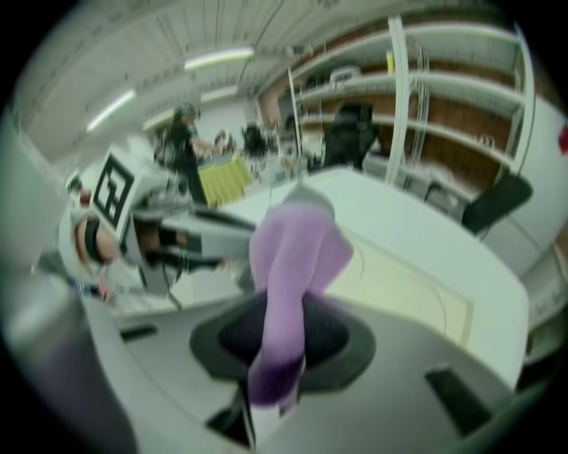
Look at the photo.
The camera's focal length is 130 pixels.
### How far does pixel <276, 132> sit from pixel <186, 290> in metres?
approx. 4.446 m

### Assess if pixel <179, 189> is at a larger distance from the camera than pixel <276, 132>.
nope

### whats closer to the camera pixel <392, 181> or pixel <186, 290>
pixel <186, 290>

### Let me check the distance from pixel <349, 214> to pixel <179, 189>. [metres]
approx. 0.337 m

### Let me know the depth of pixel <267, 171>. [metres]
approx. 2.053 m

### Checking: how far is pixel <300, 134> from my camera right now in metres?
approx. 2.470 m

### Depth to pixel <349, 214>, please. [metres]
approx. 0.314 m

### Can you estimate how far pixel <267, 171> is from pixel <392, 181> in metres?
approx. 1.726 m

